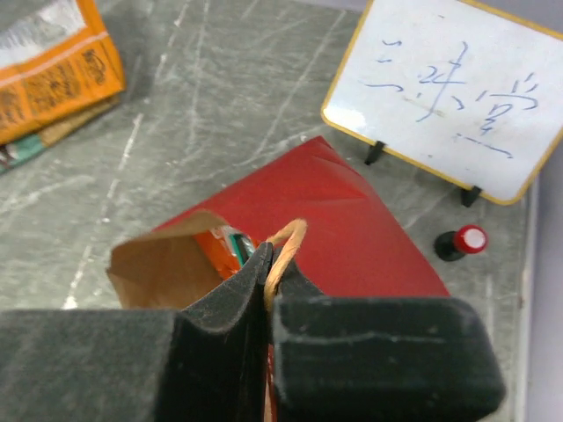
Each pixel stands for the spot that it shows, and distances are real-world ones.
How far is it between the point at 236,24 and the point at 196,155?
0.812 feet

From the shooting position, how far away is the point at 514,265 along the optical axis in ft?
1.571

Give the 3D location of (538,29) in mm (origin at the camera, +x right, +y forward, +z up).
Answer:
(308, 420, 220)

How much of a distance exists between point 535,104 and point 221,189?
0.433m

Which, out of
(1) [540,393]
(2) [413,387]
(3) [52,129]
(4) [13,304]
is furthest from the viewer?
(3) [52,129]

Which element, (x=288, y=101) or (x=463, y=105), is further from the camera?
(x=288, y=101)

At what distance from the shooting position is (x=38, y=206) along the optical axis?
0.508m

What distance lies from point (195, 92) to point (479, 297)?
52.0 cm

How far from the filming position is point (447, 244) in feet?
1.518

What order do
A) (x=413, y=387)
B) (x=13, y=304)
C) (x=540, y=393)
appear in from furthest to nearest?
1. (x=13, y=304)
2. (x=540, y=393)
3. (x=413, y=387)

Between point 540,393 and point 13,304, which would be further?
point 13,304

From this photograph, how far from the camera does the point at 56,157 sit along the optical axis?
0.527 m

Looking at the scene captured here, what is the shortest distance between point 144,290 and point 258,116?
317 millimetres

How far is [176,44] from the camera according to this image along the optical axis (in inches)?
22.79

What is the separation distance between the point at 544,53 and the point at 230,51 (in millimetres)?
444

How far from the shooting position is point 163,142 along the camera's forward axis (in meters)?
0.532

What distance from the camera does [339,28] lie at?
1.914 feet

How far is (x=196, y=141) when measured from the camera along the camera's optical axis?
1.745 ft

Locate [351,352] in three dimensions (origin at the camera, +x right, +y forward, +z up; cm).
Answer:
(0.7, 3.8, -1.6)

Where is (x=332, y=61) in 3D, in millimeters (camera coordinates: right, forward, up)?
(74, 567, 243)

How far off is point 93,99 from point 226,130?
19.5 cm

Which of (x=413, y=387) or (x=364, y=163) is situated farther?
(x=364, y=163)

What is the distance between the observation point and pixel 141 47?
1.894 feet
